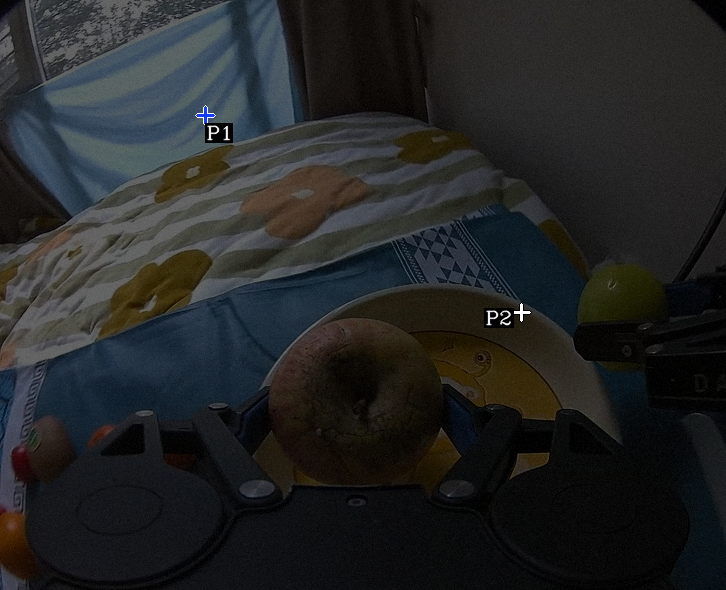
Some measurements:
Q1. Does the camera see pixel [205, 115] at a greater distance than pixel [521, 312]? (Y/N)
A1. Y

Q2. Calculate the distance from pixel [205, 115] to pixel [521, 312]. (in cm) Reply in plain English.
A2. The distance of pixel [205, 115] from pixel [521, 312] is about 146.5 centimetres.

